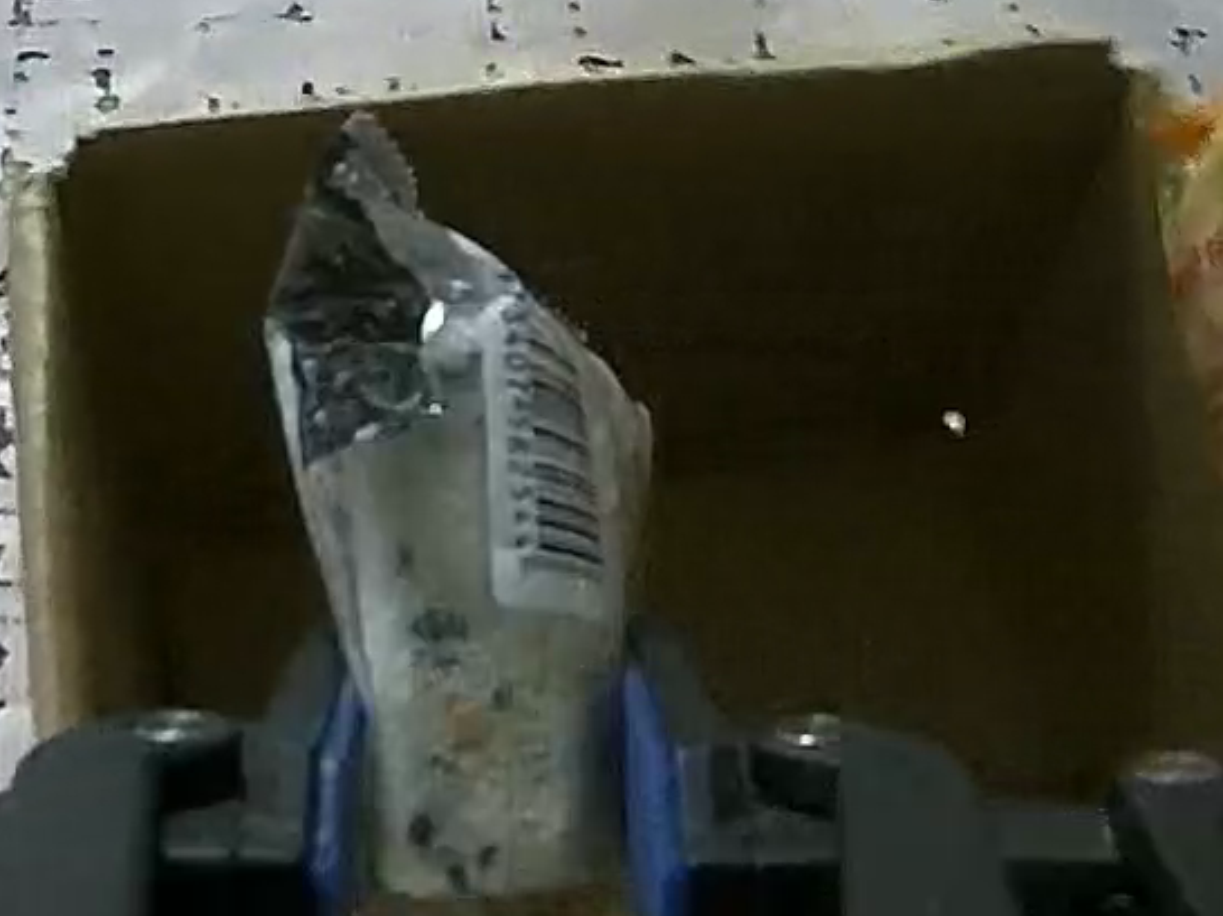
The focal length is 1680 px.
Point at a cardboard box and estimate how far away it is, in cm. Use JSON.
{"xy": [883, 296], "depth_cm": 25.3}
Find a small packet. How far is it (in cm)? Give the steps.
Location: (473, 460)
Edges: (323, 585), (632, 553)
Span in the image = sqrt((632 - 323)**2 + (585 - 553)**2) = 311 px
Physical span ~ 2.7 cm
Depth = focal length * physical span / span in the image = 1680 * 2.7 / 311 = 14.6 cm
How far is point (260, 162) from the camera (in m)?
0.21
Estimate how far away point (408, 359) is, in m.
0.14
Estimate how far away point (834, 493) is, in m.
0.28
